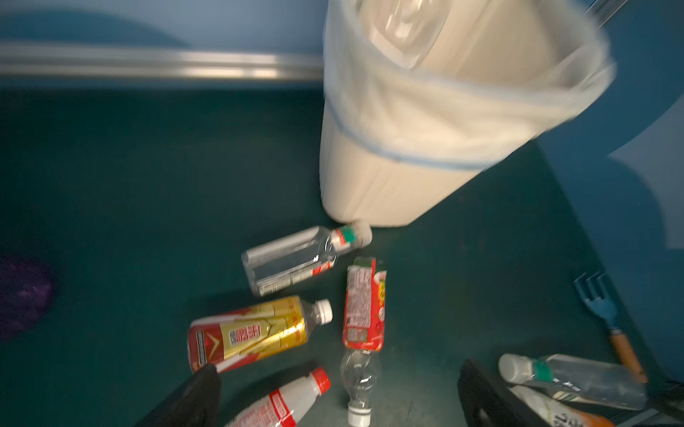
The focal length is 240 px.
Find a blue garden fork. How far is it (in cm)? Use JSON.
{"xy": [602, 306], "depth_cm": 48.2}
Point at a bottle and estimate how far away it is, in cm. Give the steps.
Location: (281, 263)
Endpoints: (247, 276), (371, 231)
Span in pixels = √((371 − 247)² + (276 − 231)²) = 132 px
True span ≈ 19.5 cm
Distance from the camera = focal length × true span / span in pixels = 240 × 19.5 / 132 = 35.5 cm
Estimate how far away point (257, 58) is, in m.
0.415
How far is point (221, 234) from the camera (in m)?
0.385
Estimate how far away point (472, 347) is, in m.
0.412
